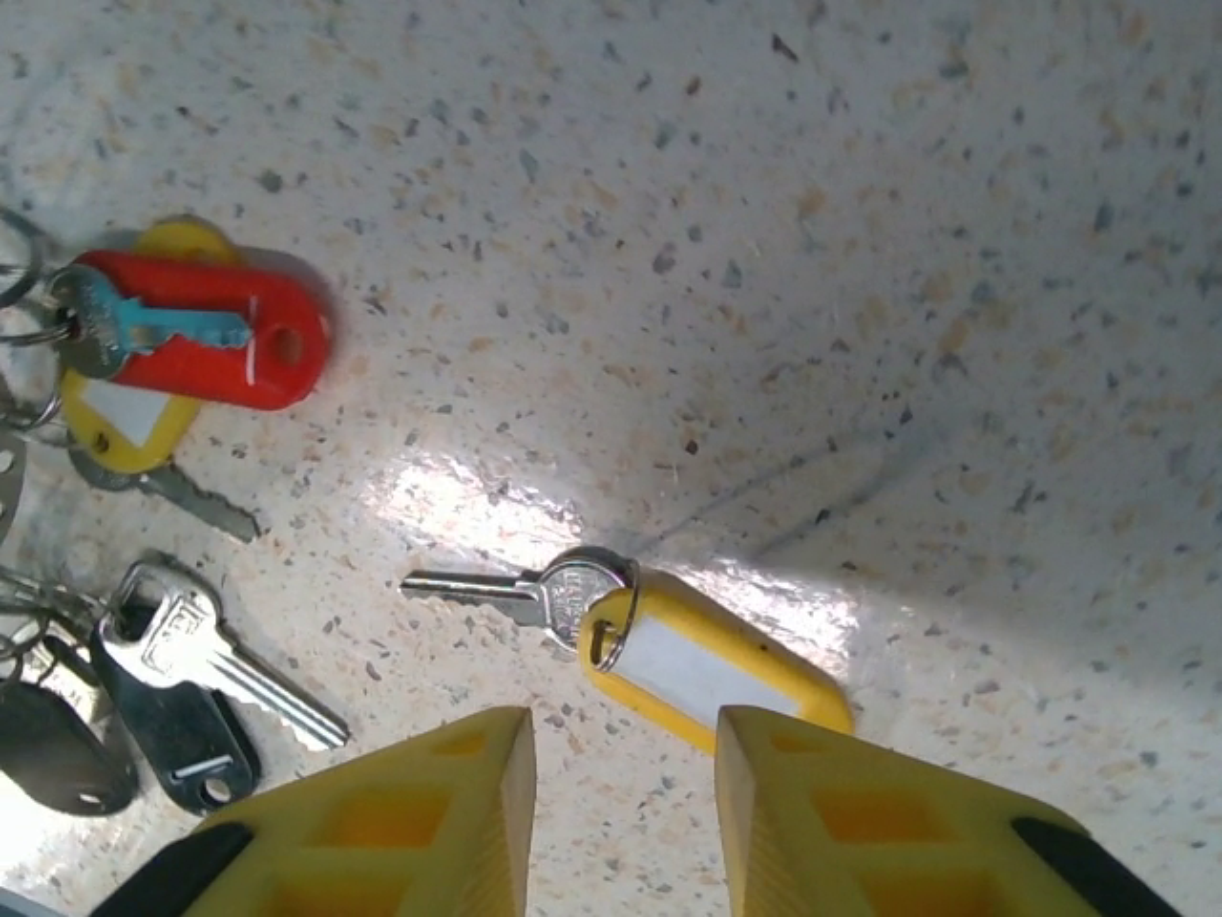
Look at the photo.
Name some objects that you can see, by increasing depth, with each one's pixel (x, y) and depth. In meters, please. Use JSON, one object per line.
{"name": "red key tag", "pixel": [285, 356], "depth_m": 0.118}
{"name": "blue key", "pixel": [125, 325], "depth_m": 0.119}
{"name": "yellow key tag", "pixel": [665, 650], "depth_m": 0.120}
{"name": "metal key ring", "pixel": [602, 631], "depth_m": 0.121}
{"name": "metal key ring", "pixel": [60, 331], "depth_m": 0.123}
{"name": "metal key ring", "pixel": [27, 276], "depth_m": 0.125}
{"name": "silver key", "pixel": [556, 598], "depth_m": 0.125}
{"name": "yellow key tag", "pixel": [126, 430], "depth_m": 0.131}
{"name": "silver key", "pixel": [167, 482], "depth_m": 0.135}
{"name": "metal key ring", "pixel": [16, 417], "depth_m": 0.140}
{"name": "silver key", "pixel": [184, 640], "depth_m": 0.143}
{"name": "black key fob", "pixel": [193, 744], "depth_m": 0.151}
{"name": "black key fob", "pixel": [46, 749], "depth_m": 0.153}
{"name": "metal key ring", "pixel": [12, 654], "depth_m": 0.153}
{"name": "metal key ring", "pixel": [56, 600], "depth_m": 0.153}
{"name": "silver key", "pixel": [60, 661], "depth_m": 0.156}

